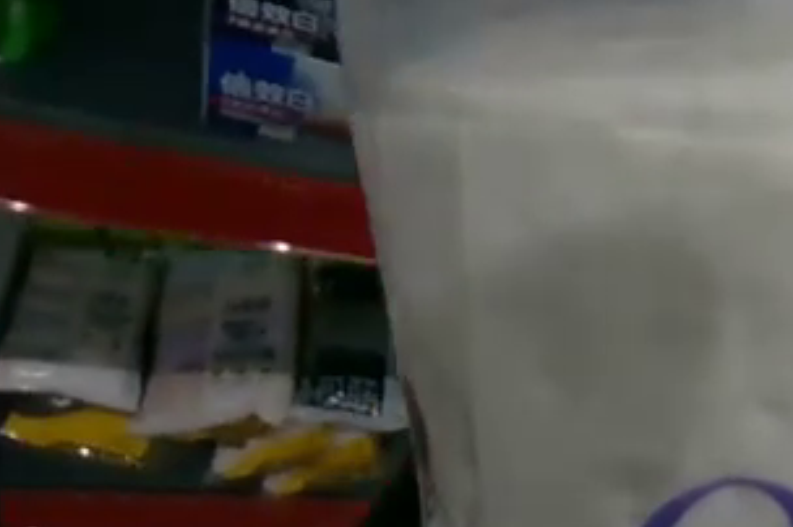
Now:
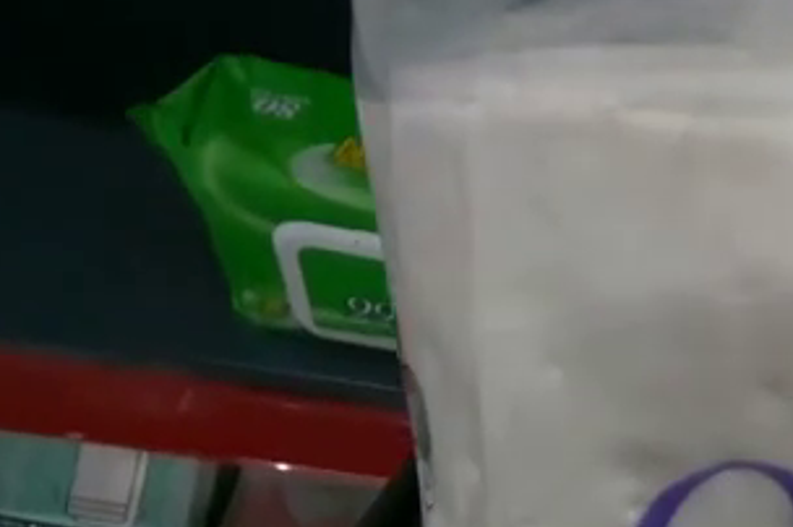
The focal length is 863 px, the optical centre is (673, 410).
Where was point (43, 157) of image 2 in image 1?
out of view
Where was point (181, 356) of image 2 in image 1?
out of view
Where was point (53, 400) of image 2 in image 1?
out of view
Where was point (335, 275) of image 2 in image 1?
out of view
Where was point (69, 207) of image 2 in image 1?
out of view
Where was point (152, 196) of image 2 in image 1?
out of view
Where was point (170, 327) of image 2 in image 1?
out of view
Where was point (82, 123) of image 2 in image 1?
out of view
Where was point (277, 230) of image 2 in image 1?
out of view
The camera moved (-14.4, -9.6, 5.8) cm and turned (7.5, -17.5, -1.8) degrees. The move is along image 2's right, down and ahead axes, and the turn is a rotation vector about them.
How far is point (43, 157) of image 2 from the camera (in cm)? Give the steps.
In image 1: out of view, so can't triangulate
Estimated depth ≈ 42.4 cm
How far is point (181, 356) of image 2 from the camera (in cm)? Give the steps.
In image 1: out of view, so can't triangulate
Estimated depth ≈ 36.6 cm
